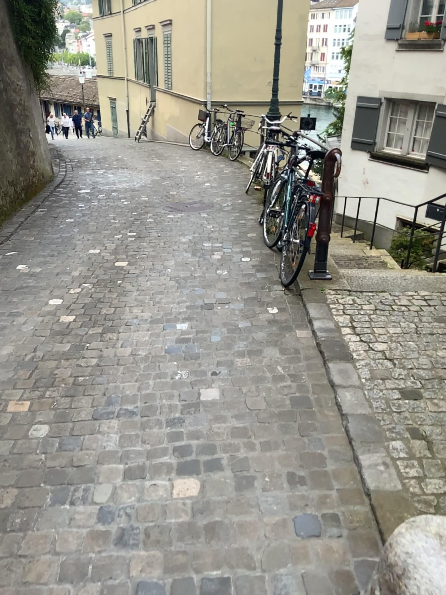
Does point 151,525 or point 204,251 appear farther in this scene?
point 204,251

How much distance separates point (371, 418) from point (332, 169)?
189 cm

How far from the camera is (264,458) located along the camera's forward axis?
202 centimetres

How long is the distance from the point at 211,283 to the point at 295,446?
6.46ft

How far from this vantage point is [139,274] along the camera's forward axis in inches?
161

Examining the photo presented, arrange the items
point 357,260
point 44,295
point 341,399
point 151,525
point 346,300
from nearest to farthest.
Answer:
point 151,525, point 341,399, point 346,300, point 44,295, point 357,260

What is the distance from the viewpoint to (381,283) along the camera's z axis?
371 centimetres

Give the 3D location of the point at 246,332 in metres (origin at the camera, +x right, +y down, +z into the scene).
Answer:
(0.15, 0.26, 3.09)

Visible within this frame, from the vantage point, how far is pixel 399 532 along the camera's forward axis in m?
1.06

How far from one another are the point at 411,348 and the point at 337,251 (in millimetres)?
2073

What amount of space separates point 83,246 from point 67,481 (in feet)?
10.7

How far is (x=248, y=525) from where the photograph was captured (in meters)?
1.71

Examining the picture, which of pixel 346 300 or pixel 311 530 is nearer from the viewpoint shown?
pixel 311 530

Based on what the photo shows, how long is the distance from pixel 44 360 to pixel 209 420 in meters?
1.12

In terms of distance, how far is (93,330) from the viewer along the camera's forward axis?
3156mm

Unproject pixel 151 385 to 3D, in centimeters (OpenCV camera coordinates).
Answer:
(-37, 49, 255)

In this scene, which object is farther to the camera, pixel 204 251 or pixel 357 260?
pixel 204 251

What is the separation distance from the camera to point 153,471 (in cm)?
196

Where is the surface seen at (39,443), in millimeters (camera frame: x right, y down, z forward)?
(-794, 664, 2139)

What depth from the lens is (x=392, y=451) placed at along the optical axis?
200cm

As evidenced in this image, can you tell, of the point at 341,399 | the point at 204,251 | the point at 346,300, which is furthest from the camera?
the point at 204,251

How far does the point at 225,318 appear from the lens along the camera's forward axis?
3.28 meters

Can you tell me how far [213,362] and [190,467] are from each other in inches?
33.1
